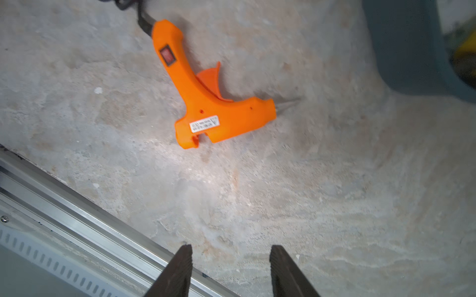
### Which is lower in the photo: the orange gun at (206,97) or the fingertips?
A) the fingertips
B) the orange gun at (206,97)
A

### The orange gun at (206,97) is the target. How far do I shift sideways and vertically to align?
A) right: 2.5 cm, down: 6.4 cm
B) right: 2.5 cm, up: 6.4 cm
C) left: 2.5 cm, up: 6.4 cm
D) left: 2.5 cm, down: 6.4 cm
C

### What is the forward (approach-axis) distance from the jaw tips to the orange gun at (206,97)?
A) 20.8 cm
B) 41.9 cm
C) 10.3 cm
C

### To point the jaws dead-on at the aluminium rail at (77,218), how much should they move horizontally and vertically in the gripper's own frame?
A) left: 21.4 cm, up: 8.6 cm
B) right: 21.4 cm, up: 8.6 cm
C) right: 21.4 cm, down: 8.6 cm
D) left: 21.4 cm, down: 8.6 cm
D

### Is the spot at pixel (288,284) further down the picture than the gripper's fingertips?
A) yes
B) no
A

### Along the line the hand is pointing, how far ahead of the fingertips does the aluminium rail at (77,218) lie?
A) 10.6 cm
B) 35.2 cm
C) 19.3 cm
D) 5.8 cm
A

